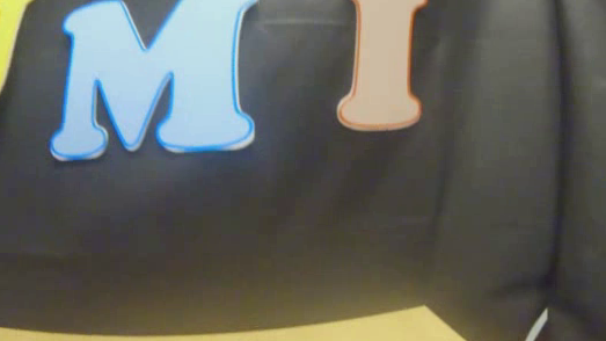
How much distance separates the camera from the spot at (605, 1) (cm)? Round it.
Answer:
47 centimetres.
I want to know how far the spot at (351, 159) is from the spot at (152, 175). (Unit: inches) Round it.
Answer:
14 inches.
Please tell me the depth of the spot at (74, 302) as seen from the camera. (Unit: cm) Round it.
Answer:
58 centimetres.
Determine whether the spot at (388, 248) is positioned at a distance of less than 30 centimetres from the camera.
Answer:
No.
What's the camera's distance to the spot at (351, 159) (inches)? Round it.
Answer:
26 inches.
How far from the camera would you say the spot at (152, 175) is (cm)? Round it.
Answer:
58 centimetres.
